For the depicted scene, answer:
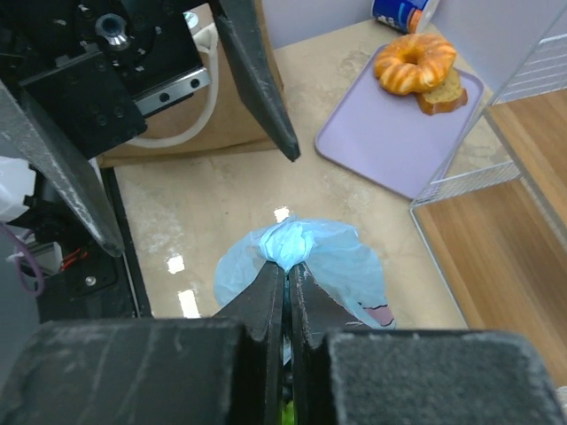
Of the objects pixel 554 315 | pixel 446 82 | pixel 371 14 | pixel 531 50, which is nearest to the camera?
pixel 531 50

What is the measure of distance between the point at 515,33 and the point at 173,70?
631mm

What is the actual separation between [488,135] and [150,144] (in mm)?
566

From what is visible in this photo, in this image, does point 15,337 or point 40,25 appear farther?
point 15,337

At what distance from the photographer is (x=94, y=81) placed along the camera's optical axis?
17.0cm

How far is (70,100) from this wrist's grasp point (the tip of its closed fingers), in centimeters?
13.2

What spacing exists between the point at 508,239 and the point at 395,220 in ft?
0.561

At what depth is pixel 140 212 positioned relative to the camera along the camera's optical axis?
0.566 metres

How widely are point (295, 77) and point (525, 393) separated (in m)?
0.708

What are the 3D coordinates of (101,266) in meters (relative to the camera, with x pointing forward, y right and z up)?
(0.518, -0.283, -0.073)

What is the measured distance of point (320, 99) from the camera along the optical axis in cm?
65.3

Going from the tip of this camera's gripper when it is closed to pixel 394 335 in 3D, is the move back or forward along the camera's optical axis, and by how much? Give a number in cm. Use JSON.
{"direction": "back", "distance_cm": 11.6}

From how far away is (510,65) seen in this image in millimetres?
611

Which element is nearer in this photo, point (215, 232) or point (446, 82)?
point (215, 232)

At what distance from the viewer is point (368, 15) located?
0.751 meters

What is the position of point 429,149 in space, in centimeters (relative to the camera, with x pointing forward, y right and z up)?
(60.2, 24.1, 11.9)

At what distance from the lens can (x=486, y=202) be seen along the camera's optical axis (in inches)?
21.75

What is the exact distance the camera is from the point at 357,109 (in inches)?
25.15

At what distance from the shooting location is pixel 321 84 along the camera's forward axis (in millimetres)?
668

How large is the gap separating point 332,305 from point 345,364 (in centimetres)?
5.9

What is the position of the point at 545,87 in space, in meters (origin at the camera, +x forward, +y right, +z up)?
(0.331, 0.245, 0.126)

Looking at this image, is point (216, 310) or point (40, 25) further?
point (216, 310)

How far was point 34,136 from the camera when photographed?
140 mm

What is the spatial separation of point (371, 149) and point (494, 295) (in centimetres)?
29.6

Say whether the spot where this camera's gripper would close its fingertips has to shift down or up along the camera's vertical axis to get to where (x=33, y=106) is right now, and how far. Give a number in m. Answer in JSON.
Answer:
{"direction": "up", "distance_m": 0.066}

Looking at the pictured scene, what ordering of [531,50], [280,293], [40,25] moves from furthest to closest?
[531,50], [40,25], [280,293]

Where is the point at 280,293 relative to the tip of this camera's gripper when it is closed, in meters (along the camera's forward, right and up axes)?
(-0.050, -0.001, -0.004)
